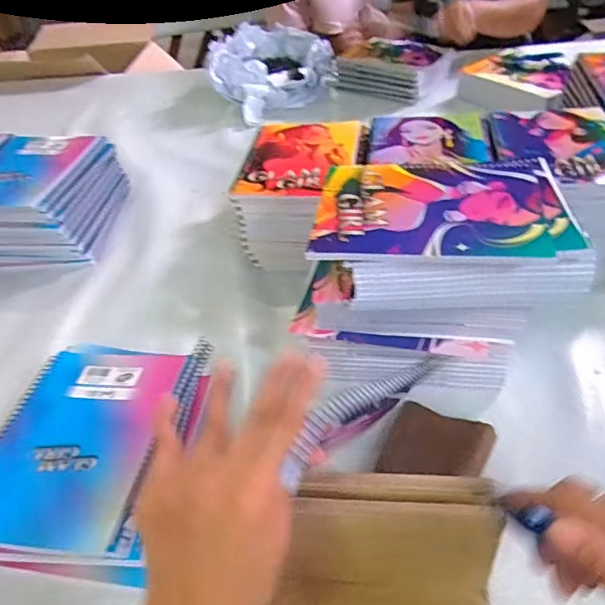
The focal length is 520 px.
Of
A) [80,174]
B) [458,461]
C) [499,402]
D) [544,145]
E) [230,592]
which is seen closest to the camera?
[230,592]

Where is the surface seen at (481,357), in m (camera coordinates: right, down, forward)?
(0.172, 0.053, 0.500)

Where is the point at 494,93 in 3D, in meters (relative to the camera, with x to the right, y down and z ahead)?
(0.370, -0.402, 0.999)

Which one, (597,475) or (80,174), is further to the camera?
(80,174)

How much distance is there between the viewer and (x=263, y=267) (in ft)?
2.332

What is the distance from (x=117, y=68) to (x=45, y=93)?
0.446 metres

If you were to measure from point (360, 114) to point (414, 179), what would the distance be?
0.682 meters

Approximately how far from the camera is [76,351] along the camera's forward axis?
565 mm

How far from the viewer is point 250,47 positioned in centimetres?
115.8

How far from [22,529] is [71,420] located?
9.8 cm

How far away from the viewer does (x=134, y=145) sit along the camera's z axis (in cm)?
106.6

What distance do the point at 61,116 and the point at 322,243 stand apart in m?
1.016

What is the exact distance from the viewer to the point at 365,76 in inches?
44.30

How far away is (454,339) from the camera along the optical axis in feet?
1.657

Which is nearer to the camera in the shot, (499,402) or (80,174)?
(499,402)

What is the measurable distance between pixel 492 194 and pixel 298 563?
35.1cm

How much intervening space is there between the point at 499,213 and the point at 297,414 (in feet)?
0.912

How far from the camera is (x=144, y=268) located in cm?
74.2

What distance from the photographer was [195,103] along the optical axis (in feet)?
3.979

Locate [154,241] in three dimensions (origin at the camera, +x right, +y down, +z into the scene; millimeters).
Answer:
(-224, -93, 788)

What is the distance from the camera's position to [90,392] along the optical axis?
1.667 feet

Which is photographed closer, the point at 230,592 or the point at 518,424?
the point at 230,592

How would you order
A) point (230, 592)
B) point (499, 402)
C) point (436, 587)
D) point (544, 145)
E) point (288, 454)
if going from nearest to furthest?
1. point (230, 592)
2. point (288, 454)
3. point (436, 587)
4. point (499, 402)
5. point (544, 145)
